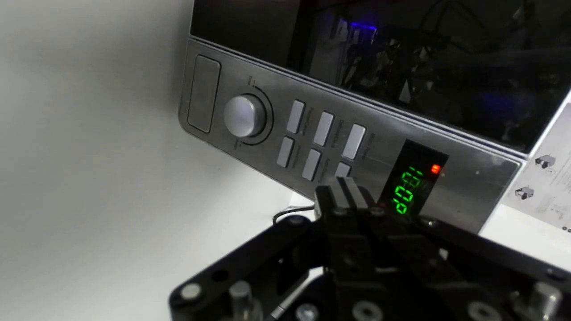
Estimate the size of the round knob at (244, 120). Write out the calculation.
Real span ≈ 3.2 cm
Edge pixels: (243, 94), (246, 137)
Span in pixels = √((246 − 243)² + (137 − 94)²) = 43 px
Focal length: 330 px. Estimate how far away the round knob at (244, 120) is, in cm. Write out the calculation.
Depth = focal length × real span / span in pixels = 330 × 3.2 / 43 = 24.6 cm
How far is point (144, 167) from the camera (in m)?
0.322
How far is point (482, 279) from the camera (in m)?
0.108
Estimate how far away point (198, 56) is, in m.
0.272
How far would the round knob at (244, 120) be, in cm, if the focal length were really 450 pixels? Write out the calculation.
Depth = focal length × real span / span in pixels = 450 × 3.2 / 43 = 33.5 cm
